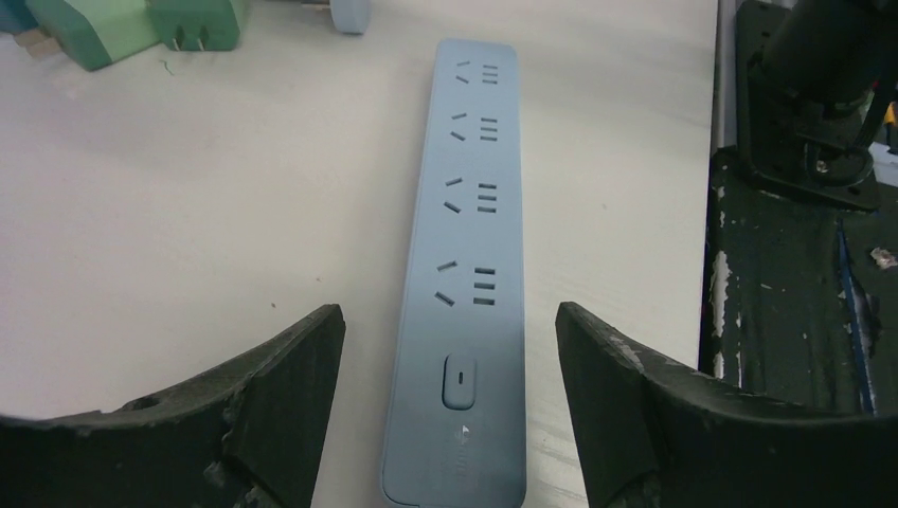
If the two objects were slid sideways until they lined up along the camera's line of sight, which would block the other from view, the plug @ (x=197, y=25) or the light blue power strip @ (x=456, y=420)?
Options: the plug | the light blue power strip

the light blue power strip

Reading across the image the way English is read, which one comes later, the plug or the light blue power strip?
Options: the plug | the light blue power strip

the light blue power strip

To bring the camera into contact with one of the plug or the light blue power strip, which needs less travel?
Options: the plug | the light blue power strip

the light blue power strip

To slide the plug away from the centre of the photo, which side of it should I push, right or left?
Options: left | right

right

